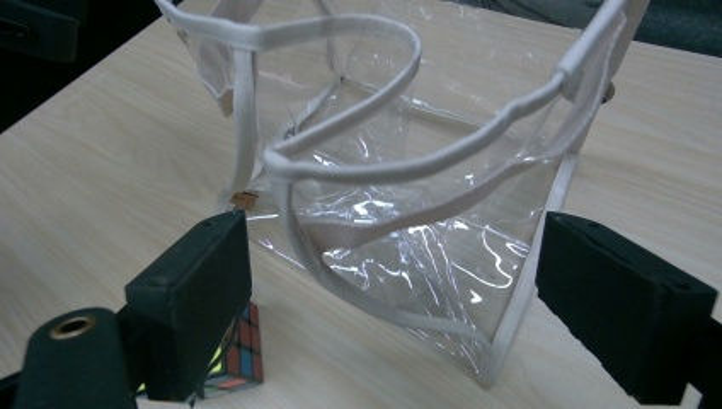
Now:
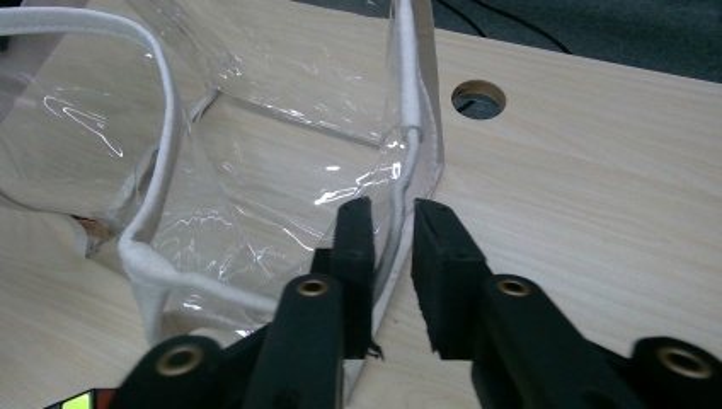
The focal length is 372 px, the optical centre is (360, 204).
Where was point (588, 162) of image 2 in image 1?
[706, 153]
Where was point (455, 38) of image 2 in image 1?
[562, 32]
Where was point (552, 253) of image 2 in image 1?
[662, 234]
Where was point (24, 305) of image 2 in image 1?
[152, 223]
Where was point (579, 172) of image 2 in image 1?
[696, 162]
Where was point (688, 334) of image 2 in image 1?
out of view
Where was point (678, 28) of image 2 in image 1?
out of view
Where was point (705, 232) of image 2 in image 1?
out of view
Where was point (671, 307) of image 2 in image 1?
out of view
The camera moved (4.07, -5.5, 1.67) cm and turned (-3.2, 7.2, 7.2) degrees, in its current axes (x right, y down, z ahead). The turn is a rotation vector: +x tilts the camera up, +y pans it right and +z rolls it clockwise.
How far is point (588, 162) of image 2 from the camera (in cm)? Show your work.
Match in image 1: (706, 153)
Lens distortion: small
With the camera's turn undone = (706, 153) rotated by (3.2, -7.2, -7.2) degrees = (622, 101)
Shift in y = 101 - 162 = -61 px
Pixels from centre = 101 - 204 = -103 px
Depth = (focal length × move down - pixels from centre × move ahead) / shift = (372 × (-5.5) - (-103) × 1.67) / (-61) = (-2046 - (-172.01)) / (-61) = -1873.99 / (-61) = 30.7 cm
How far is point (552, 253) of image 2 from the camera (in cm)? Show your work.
Match in image 1: (662, 234)
Lens distortion: small
With the camera's turn undone = (662, 234) rotated by (3.2, -7.2, -7.2) degrees = (591, 180)
Shift in y = 180 - 253 = -73 px
Pixels from centre = 180 - 204 = -24 px
Depth = (focal length × move down - pixels from centre × move ahead) / shift = (372 × (-5.5) - (-24) × 1.67) / (-73) = (-2046 - (-40.08)) / (-73) = -2005.92 / (-73) = 27.5 cm
